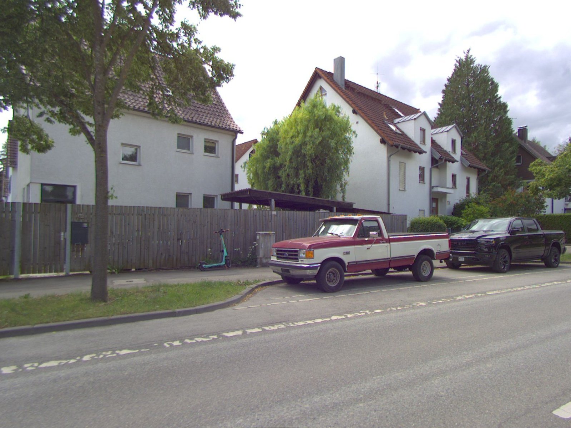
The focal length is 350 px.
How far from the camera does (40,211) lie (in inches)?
364

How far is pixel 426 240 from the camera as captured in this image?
1014 centimetres

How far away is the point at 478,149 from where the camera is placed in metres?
33.0

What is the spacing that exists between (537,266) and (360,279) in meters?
7.79

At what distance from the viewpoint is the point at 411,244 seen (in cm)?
980

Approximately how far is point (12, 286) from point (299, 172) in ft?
37.5

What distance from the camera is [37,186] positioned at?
42.7 feet

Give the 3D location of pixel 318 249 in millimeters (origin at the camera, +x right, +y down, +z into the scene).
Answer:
(766, 784, 8150)

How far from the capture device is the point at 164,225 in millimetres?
10879

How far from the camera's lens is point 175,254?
1104 cm

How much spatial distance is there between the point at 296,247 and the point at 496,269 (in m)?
8.04

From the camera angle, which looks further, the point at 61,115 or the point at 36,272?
the point at 36,272

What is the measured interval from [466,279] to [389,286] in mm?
2672

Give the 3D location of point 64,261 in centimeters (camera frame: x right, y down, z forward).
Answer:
(-602, 124, 951)

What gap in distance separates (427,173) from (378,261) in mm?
16199

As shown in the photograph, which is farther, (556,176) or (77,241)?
(556,176)

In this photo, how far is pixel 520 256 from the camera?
1321 centimetres

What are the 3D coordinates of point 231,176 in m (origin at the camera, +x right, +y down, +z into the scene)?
(-2.82, -1.90, 18.18)

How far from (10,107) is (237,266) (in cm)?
710

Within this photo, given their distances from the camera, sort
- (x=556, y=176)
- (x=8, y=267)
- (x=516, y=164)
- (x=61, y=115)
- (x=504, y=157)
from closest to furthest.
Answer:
(x=61, y=115), (x=8, y=267), (x=556, y=176), (x=504, y=157), (x=516, y=164)

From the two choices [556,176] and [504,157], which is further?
[504,157]

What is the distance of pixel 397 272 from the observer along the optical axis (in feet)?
37.7

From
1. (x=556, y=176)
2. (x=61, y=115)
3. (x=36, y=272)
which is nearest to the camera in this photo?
(x=61, y=115)
